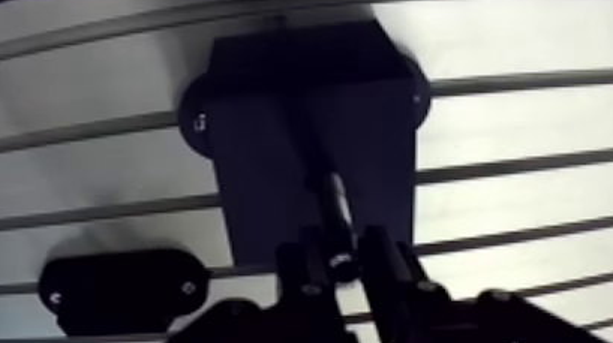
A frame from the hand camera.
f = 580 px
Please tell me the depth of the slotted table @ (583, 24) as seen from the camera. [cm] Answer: 25.9 cm
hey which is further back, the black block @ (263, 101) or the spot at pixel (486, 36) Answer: the spot at pixel (486, 36)
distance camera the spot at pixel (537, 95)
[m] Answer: 0.279 m
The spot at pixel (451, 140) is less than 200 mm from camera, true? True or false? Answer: false
